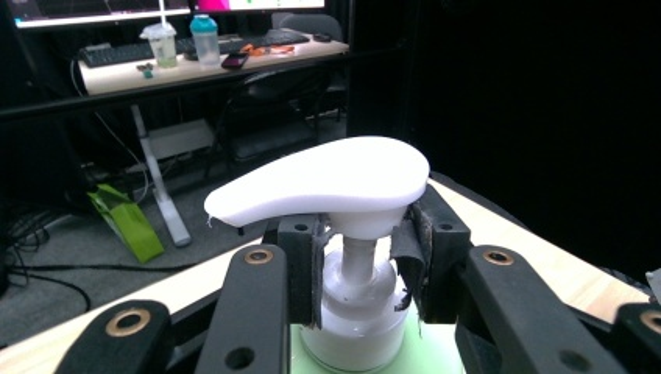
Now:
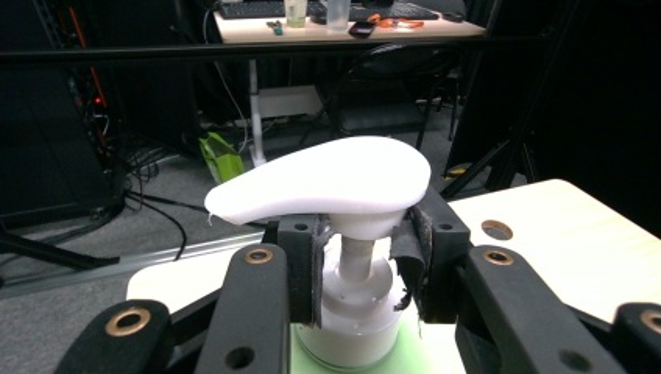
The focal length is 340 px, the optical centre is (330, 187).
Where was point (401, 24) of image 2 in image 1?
[273, 50]
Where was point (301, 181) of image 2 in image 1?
moved
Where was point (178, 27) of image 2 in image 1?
[36, 82]
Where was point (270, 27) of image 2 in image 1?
[140, 70]
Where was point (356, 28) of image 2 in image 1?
[230, 60]
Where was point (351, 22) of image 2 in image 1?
[224, 55]
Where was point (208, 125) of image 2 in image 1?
[103, 176]
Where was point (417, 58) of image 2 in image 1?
[292, 80]
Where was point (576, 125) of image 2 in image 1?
[442, 117]
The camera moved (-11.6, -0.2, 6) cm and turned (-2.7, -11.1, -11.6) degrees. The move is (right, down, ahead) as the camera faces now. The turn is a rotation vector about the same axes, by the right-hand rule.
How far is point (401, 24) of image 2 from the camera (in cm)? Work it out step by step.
Same point in image 1: (273, 50)
Lens distortion: small
With the camera's turn undone = (273, 50) rotated by (2.7, 11.1, 11.6) degrees = (369, 30)
Parallax in x = 369 - 401 = -32 px
Pixels from centre = 369 - 330 = 39 px
Depth = (focal length × move right - pixels from centre × move ahead) / parallax = (340 × (-11.6) - 39 × 6) / (-32) = (-3944 - 234) / (-32) = -4178 / (-32) = 130.6 cm
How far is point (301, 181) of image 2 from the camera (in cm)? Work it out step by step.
Same point in image 1: it moved, so can't triangulate
Estimated depth ≈ 8.8 cm
